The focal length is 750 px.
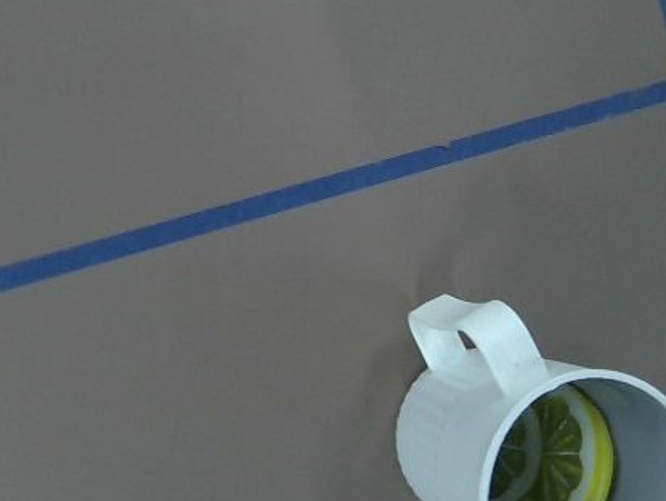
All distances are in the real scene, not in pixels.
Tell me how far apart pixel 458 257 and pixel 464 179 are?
3.7 cm

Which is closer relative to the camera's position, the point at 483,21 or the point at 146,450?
the point at 146,450

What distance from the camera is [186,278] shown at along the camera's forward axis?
31.8cm

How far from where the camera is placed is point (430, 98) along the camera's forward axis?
0.345 metres

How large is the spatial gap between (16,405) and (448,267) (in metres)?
0.195

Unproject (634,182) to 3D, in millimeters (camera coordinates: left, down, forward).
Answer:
(-146, -33, 367)

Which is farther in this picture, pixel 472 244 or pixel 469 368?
pixel 472 244

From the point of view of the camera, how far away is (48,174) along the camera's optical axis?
30.6 cm

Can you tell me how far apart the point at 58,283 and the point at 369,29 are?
177 mm

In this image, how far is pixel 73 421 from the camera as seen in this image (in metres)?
0.307

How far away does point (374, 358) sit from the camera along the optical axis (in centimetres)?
33.6

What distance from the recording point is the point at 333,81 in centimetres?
33.4

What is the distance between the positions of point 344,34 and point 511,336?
6.24 inches

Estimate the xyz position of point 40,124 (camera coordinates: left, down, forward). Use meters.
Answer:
(0.122, -0.053, 0.305)

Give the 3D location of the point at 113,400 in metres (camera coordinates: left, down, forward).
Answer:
(0.092, 0.063, 0.310)

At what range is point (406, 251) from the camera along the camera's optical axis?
0.341 m

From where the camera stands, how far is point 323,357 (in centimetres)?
33.1

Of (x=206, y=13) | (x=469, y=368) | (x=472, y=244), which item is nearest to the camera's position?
(x=469, y=368)

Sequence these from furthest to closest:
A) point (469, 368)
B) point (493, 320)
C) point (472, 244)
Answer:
point (472, 244) → point (469, 368) → point (493, 320)

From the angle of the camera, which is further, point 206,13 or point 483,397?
point 206,13

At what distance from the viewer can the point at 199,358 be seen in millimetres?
319

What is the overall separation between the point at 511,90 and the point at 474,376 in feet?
0.468

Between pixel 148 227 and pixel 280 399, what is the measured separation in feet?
0.307
